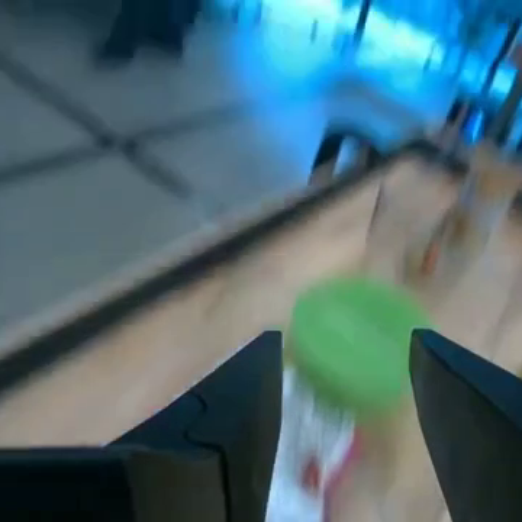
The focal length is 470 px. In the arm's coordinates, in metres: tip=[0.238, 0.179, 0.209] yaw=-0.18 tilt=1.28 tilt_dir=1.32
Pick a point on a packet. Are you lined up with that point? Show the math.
Packet: pixel (319, 434)
Spot straight below the gripper: below the picture
Gap right in the picture ~ 0.037 m
Gap up in the picture ~ 0.091 m
Picture right, in the arm's axes = (cos(yaw), sin(yaw)) = (cos(-0.18), sin(-0.18)) = (0.984, -0.179)
Picture up, in the arm's axes = (-sin(yaw), cos(yaw)) = (0.179, 0.984)
Move = gap right * picture right + gap up * picture up = 0.037 * (0.984, -0.179) + 0.091 * (0.179, 0.984) = (0.053, 0.083) m
Target = tip + move = (0.238, 0.179) + (0.053, 0.083) = (0.291, 0.262) m
Distance to move = sqrt(0.053**2 + 0.083**2) = 0.098 m
Lined up (within 0.02 m)? 0.098 >= 0.02, so no
